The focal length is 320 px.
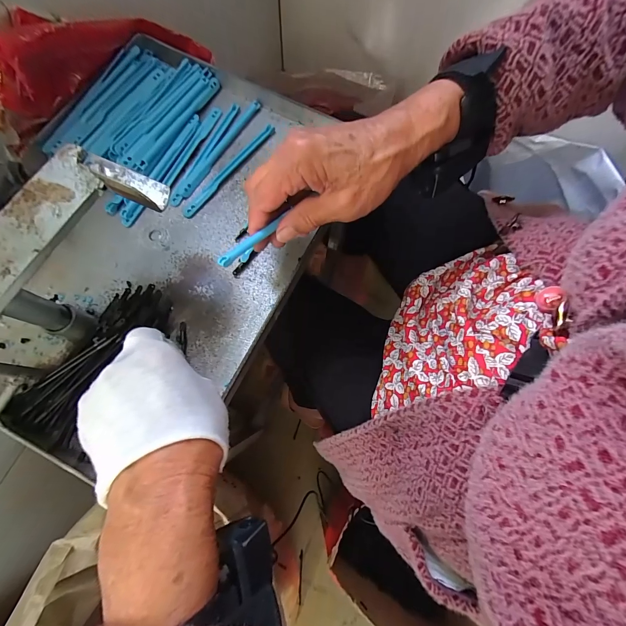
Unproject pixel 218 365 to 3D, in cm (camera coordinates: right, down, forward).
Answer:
(-8.7, 4.8, 29.1)

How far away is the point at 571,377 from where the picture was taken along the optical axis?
15.8 centimetres

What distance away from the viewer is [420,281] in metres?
0.344

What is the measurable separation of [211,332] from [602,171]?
30.11 inches

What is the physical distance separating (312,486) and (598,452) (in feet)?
2.826

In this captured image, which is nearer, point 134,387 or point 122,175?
point 134,387

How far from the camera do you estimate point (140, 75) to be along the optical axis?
1.173 ft

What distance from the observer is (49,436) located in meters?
0.261

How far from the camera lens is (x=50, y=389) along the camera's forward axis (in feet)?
0.866

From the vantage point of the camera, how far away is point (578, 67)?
0.226 meters

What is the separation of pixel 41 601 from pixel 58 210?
44.7cm

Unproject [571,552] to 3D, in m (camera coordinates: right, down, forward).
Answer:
(0.101, 0.093, 0.123)

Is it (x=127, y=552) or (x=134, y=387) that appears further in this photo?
(x=134, y=387)

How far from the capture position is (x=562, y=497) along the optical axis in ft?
0.423

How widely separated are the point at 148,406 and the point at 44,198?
15.8 centimetres

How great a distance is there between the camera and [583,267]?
0.641 ft

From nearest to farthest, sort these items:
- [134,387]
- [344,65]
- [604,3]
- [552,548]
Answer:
[552,548] → [134,387] → [604,3] → [344,65]

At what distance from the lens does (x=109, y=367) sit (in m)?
0.197

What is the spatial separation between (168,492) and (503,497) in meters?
0.172

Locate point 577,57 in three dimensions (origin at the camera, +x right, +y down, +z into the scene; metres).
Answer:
(0.186, -0.180, 0.223)

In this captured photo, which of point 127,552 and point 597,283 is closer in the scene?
point 127,552

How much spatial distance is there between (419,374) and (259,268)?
186 mm

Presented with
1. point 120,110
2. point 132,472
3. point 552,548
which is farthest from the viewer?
point 120,110
